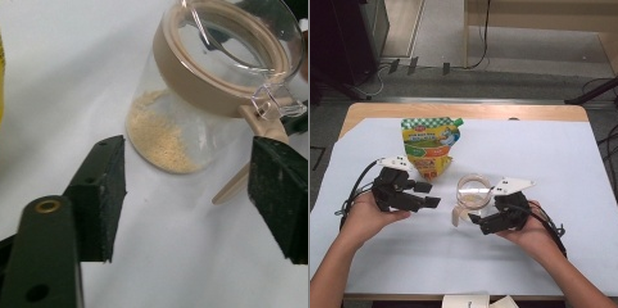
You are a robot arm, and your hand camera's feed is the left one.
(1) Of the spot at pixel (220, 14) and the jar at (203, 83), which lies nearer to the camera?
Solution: the jar at (203, 83)
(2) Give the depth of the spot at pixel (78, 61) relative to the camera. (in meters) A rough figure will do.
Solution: 0.24 meters
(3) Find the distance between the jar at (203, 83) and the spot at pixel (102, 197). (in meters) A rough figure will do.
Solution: 0.09 meters
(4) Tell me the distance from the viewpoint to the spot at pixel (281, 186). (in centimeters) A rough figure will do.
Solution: 8 centimeters
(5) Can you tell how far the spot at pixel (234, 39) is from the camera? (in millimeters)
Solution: 171 millimeters
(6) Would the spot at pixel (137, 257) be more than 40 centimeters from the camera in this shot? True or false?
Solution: false
